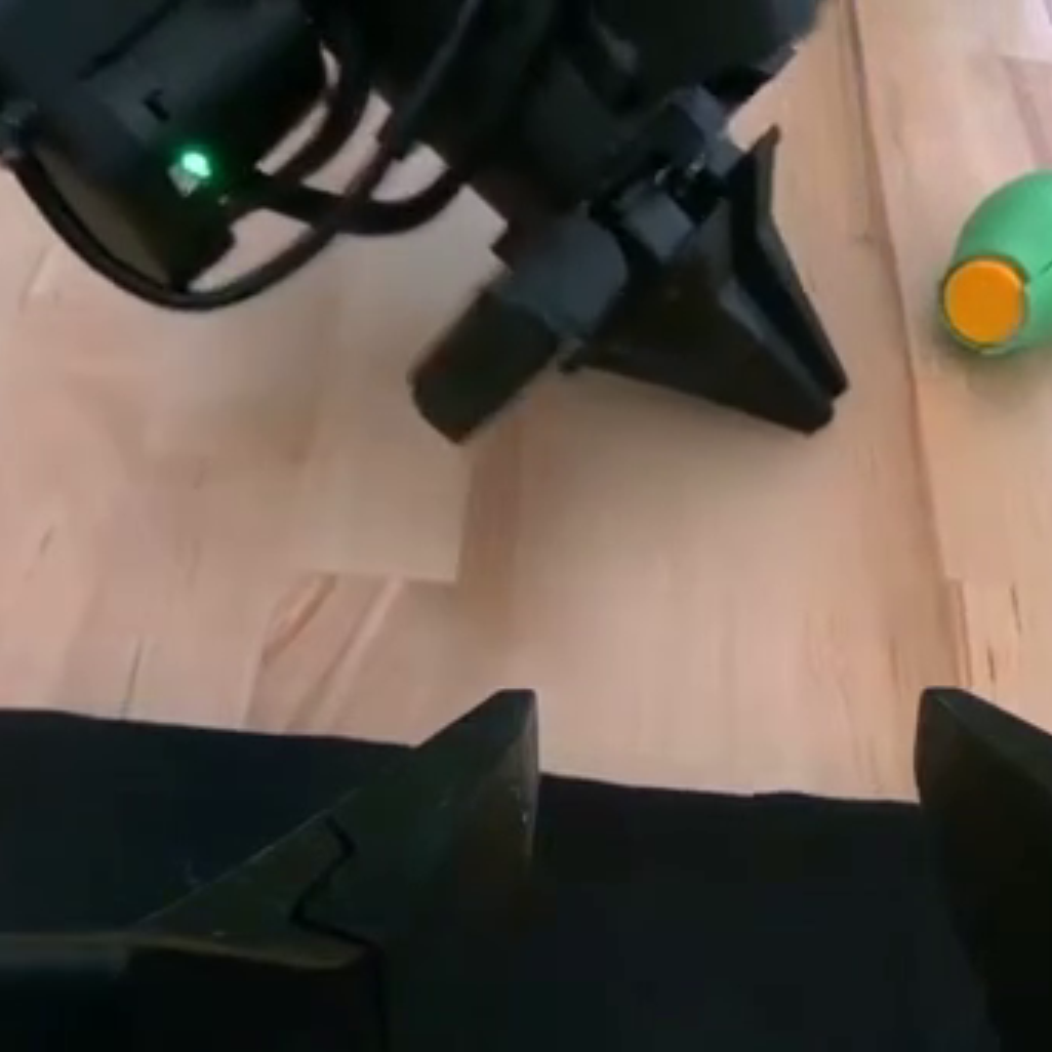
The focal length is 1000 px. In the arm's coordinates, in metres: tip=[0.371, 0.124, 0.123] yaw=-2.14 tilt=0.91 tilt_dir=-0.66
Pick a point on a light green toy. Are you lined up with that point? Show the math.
Light green toy: pixel (1041, 247)
Where the gripper would land if it went straight down: (630, 944)
Offset right in the image ≈ 0.124 m
Offset up in the image ≈ 0.204 m
Image right, in the arm's axes = (cos(yaw), sin(yaw)) = (cos(-2.14), sin(-2.14)) = (-0.539, -0.842)
Image up, in the arm's axes = (-sin(yaw), cos(yaw)) = (0.842, -0.539)
Move = offset right × image right + offset up × image up = 0.124 × (-0.539, -0.842) + 0.204 × (0.842, -0.539) = (0.105, -0.214) m
Goal = tip + move = (0.371, 0.124) + (0.105, -0.214) = (0.476, -0.090) m
Distance to move = √(0.105² + (-0.214)²) = 0.238 m
Lined up (within 0.02 m)? 0.238 ≥ 0.02, so no
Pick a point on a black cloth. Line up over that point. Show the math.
Black cloth: pixel (739, 955)
Where the gripper would land if it went straight down: (630, 944)
Offset right in the image ≈ 0.024 m
Offset up in the image ≈ -0.002 m
Image right, in the arm's axes = (cos(yaw), sin(yaw)) = (cos(-2.14), sin(-2.14)) = (-0.539, -0.842)
Image up, in the arm's axes = (-sin(yaw), cos(yaw)) = (0.842, -0.539)
Move = offset right × image right + offset up × image up = 0.024 × (-0.539, -0.842) + (-0.002) × (0.842, -0.539) = (-0.015, -0.019) m
Goal = tip + move = (0.371, 0.124) + (-0.015, -0.019) = (0.356, 0.105) m
Distance to move = √((-0.015)² + (-0.019)²) = 0.024 m
Already lined up (within 0.02 m)? 0.024 ≥ 0.02, so no
